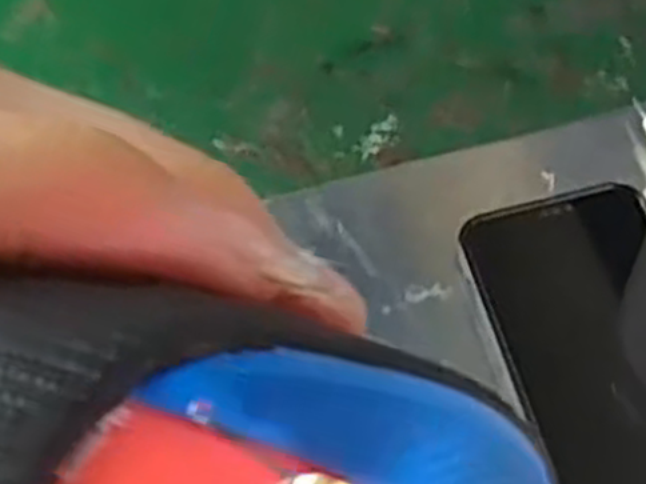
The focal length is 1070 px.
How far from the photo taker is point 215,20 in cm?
51.1

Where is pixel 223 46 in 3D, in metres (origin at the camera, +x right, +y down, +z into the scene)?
(-0.046, -0.091, 0.500)

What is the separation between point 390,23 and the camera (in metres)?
0.494

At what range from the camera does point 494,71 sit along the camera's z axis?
0.476m

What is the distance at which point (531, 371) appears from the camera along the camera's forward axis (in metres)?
0.355

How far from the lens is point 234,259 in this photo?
0.099m

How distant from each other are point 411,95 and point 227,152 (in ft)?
0.278

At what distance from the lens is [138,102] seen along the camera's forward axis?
0.481m

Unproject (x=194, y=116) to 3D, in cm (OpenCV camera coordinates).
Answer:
(-5.6, -5.5, 47.6)

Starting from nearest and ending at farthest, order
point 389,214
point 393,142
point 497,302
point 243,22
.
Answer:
1. point 497,302
2. point 389,214
3. point 393,142
4. point 243,22

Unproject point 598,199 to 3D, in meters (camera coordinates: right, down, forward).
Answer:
(0.101, -0.016, 0.385)

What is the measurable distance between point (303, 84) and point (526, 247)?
0.484 ft

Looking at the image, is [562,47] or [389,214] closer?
[389,214]

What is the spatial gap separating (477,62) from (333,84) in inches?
2.62

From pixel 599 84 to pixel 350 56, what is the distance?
0.114 m

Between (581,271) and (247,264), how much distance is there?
0.294 metres

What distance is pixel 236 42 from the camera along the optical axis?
500 mm

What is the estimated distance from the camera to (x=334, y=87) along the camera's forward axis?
1.560 feet

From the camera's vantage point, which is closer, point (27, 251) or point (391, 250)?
point (27, 251)

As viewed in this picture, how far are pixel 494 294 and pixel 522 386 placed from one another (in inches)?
1.40

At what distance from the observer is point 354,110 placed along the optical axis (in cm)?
46.8

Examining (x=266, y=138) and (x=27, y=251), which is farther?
(x=266, y=138)

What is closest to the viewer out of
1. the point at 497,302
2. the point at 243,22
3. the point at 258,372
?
the point at 258,372
